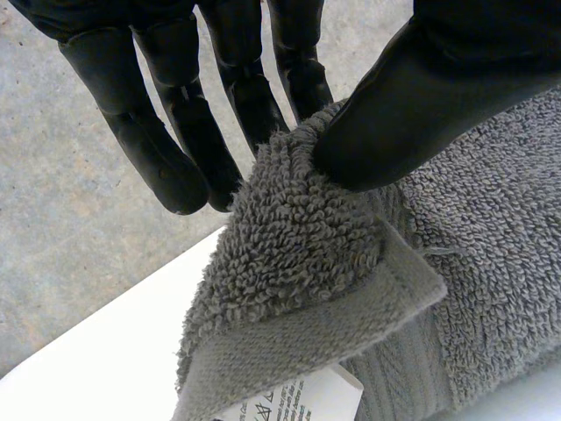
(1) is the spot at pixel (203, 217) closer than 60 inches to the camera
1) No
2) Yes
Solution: 2
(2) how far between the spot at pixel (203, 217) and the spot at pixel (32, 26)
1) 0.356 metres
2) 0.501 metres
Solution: 1
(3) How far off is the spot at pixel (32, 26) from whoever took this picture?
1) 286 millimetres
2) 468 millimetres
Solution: 2
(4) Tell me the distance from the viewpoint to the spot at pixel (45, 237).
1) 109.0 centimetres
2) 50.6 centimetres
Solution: 2
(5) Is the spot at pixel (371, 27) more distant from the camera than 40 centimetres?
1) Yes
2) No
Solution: 1
